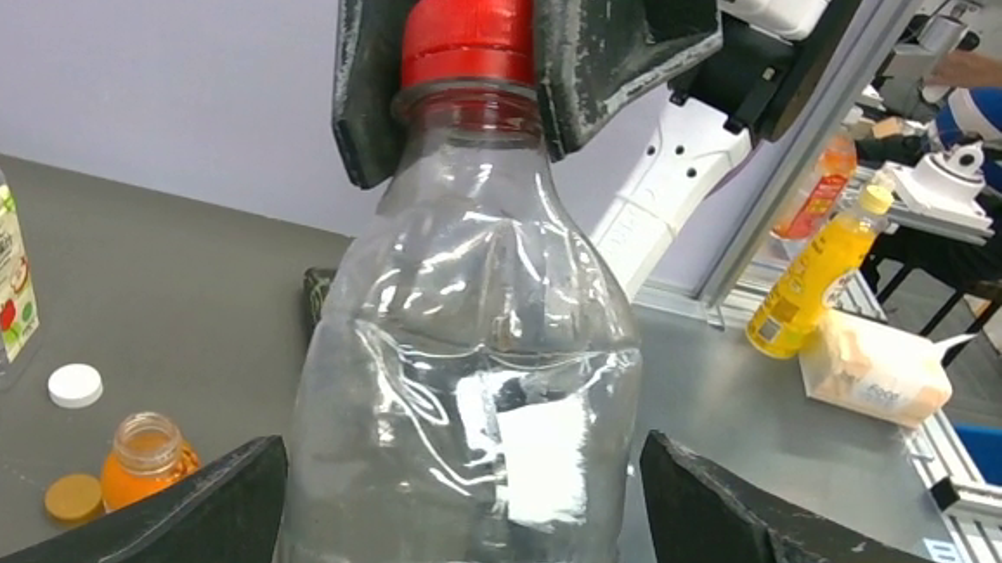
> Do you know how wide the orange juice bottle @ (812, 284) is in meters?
0.057
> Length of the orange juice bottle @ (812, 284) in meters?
0.225
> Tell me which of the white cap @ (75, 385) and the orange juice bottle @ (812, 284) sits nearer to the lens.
white cap
